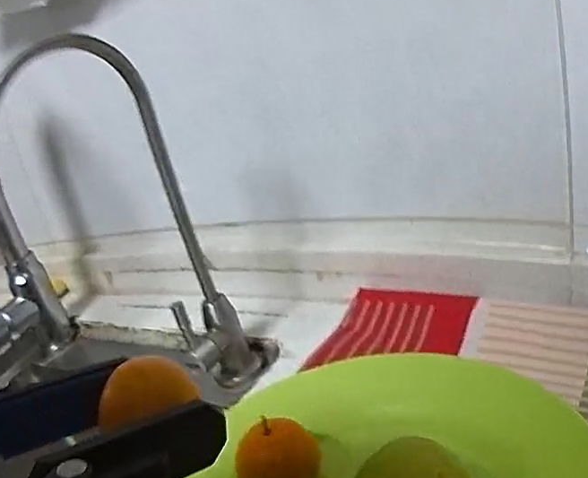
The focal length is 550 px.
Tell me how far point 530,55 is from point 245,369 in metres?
0.278

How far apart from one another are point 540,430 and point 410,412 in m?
0.070

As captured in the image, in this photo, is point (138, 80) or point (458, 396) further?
point (138, 80)

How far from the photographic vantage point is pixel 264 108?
1.318ft

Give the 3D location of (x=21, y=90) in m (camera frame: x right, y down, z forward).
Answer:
(-0.307, -0.187, 0.558)

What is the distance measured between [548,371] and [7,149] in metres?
0.645

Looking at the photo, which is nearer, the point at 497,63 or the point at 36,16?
the point at 497,63

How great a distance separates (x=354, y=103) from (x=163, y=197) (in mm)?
220

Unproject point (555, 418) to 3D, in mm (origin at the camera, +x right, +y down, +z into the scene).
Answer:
(118, 78, 219)

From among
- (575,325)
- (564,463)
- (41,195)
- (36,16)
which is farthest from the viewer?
(41,195)

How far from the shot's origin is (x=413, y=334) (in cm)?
33.3

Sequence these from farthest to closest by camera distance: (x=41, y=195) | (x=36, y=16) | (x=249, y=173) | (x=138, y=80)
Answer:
1. (x=41, y=195)
2. (x=36, y=16)
3. (x=249, y=173)
4. (x=138, y=80)

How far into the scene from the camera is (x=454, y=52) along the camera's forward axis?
0.308m

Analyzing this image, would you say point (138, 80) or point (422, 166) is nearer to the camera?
point (138, 80)

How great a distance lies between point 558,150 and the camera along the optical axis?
0.296 m

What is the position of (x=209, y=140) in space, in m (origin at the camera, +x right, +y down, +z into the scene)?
(-0.070, -0.082, 0.445)

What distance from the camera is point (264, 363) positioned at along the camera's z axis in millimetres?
388

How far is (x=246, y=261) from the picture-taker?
0.460m

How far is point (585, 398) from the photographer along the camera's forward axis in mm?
247

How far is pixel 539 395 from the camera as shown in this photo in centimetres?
23.5

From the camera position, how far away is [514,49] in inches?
11.28

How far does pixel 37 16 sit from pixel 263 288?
1.226ft

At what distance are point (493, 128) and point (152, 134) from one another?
0.202 m
